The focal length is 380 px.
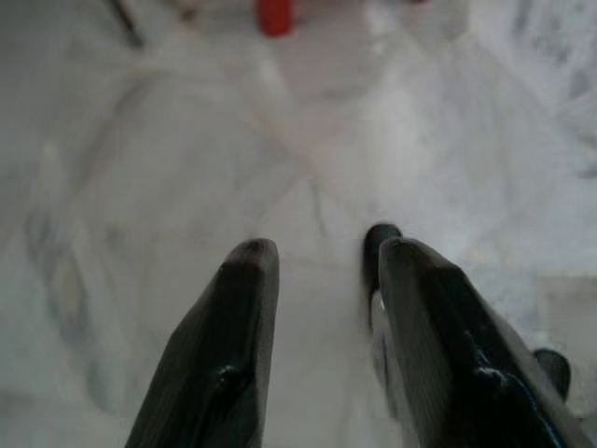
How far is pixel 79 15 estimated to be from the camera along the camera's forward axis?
0.876 metres

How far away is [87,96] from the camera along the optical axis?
0.855 m

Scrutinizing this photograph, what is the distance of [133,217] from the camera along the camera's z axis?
796mm

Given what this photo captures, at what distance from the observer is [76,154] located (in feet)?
2.765

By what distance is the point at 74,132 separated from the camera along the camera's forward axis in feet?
2.789

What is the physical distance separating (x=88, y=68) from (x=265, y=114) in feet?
1.424

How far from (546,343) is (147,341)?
2.290ft

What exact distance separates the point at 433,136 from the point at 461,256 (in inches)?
8.59

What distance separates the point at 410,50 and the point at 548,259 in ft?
1.478

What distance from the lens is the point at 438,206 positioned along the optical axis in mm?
667

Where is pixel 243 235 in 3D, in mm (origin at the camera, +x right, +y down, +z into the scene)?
(-107, 20, 719)

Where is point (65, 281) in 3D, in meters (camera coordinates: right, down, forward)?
(-0.478, 0.114, 0.774)

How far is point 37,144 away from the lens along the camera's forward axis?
85.7 centimetres

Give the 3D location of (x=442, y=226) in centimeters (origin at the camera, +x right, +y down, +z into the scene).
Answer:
(24.6, 0.2, 66.2)

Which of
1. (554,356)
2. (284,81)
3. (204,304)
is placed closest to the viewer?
(204,304)

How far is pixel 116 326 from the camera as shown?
0.732 metres

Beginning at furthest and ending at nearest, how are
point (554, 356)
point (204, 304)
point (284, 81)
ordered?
point (284, 81) > point (554, 356) > point (204, 304)

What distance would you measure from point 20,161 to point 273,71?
0.602m

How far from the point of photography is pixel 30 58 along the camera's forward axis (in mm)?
880

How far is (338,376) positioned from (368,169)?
14.43 inches

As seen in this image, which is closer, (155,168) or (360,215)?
(360,215)

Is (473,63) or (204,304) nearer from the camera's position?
(204,304)

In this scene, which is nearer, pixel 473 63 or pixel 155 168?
pixel 473 63
